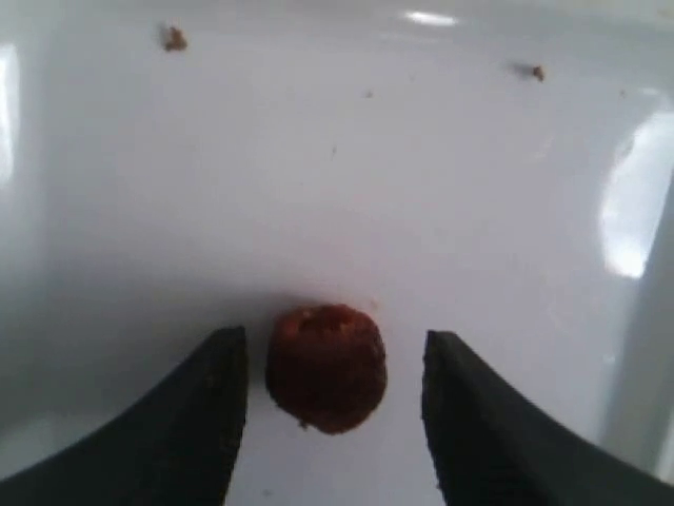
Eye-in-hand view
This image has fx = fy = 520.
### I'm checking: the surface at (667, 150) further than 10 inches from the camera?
No

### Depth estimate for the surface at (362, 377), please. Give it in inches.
4.5 inches

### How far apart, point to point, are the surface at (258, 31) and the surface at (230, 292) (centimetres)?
5.9 centimetres

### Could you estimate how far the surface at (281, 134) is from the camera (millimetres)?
116 millimetres

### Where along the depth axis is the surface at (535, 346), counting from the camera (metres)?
0.148 metres

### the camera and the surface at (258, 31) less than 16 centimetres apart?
Yes

